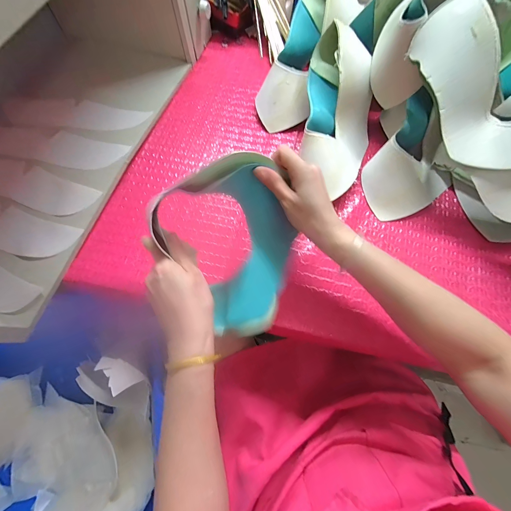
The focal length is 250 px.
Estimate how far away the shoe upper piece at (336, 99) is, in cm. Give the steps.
Edges: (349, 26), (330, 199)
Real size ≈ 28.1 cm
Apparent size = √((349 − 330)² + (199 − 26)²) = 174 px
Depth = focal length × real size / apparent size = 250 × 28.1 / 174 = 40.4 cm
